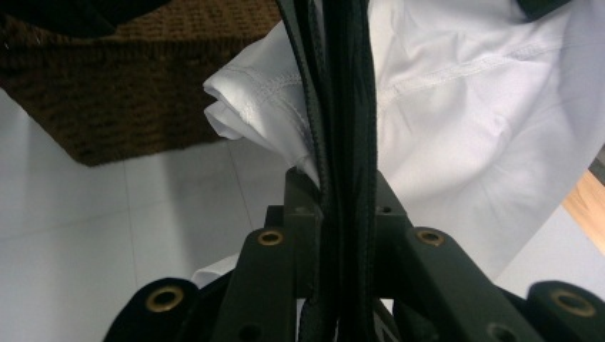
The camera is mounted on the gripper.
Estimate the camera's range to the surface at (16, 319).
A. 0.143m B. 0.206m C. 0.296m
B
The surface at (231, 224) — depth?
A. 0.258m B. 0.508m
A
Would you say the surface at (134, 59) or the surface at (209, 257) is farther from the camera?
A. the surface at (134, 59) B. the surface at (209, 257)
B
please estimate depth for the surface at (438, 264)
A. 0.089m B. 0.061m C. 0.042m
B
